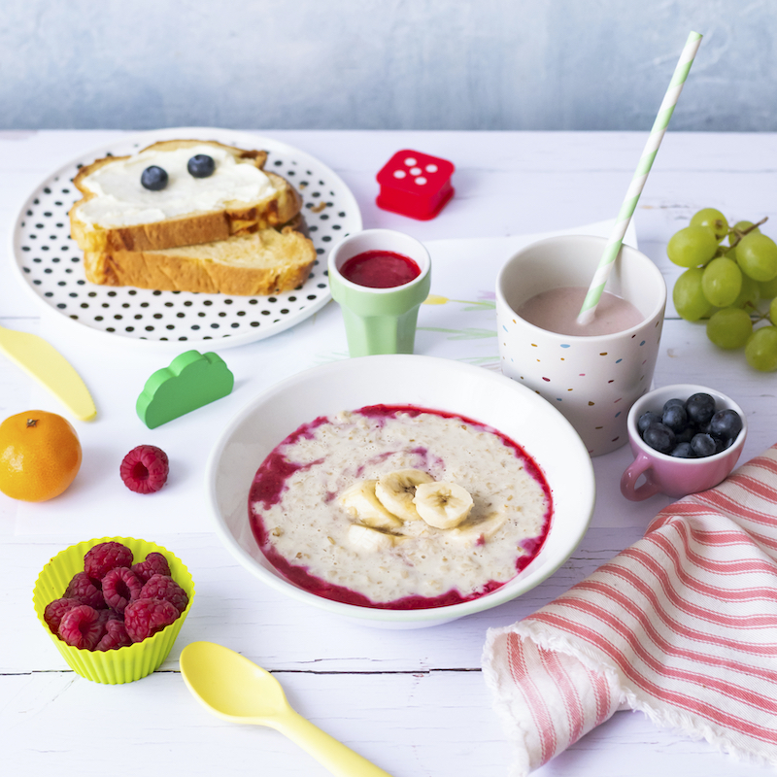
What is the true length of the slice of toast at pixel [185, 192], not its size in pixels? I'd say 13.5 centimeters.
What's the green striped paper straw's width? Around 0.6 centimeters, I'd say.
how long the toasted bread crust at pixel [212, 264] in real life I make the toasted bread crust at pixel [212, 264] about 13.3 centimeters.
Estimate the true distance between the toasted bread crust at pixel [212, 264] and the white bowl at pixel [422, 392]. Roughly 16.6 centimeters in a straight line.
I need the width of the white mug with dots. I'd say 8.6 centimeters.
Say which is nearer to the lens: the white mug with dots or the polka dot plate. The closer one is the white mug with dots.
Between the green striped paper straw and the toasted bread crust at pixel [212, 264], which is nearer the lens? The green striped paper straw, I think.
